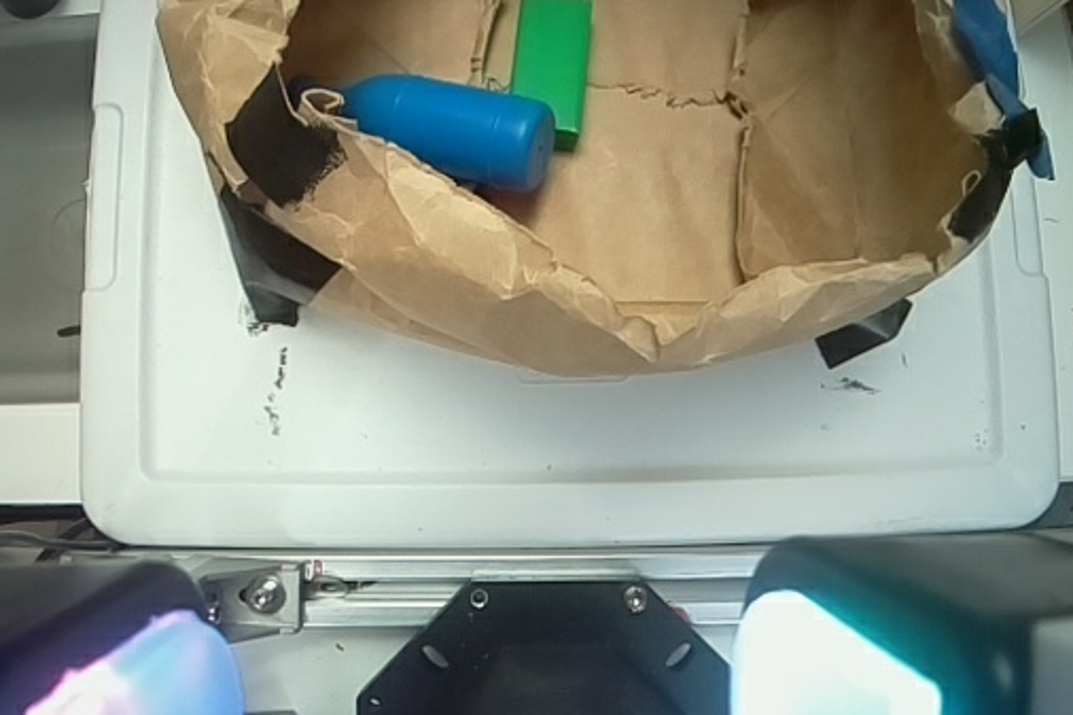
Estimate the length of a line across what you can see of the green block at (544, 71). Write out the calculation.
Actual size ≈ 3.0 cm
Edge pixels: (514, 68), (587, 76)
Size in pixels = √((587 − 514)² + (76 − 68)²) = 73 px
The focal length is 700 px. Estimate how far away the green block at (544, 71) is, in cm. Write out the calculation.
Depth = focal length × actual size / size in pixels = 700 × 3.0 / 73 = 28.8 cm
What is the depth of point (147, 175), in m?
0.30
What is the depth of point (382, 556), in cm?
28.6
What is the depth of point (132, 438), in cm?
29.5
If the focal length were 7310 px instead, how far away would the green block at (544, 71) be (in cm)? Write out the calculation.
Depth = focal length × actual size / size in pixels = 7310 × 3.0 / 73 = 300.4 cm
